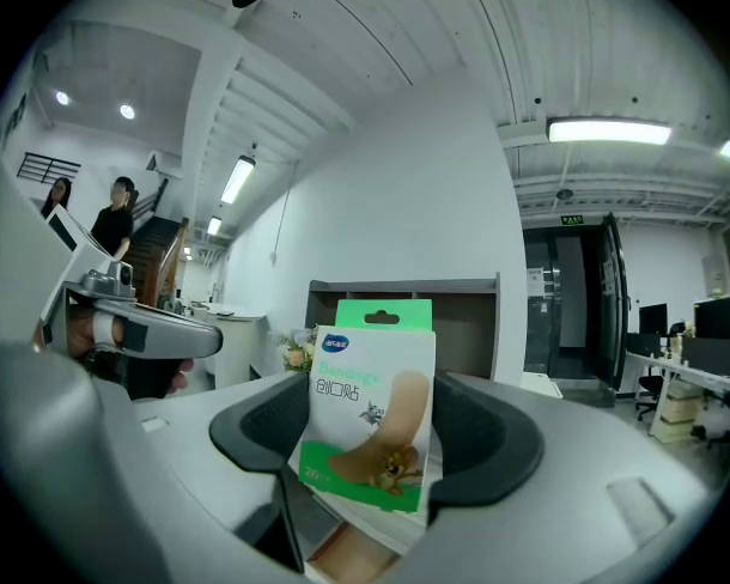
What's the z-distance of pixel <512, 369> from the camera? 44.2 centimetres.
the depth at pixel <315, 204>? 132.5 centimetres.
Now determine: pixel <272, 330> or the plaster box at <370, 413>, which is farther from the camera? Pixel <272, 330>.
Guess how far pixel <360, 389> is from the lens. 8.0 centimetres.
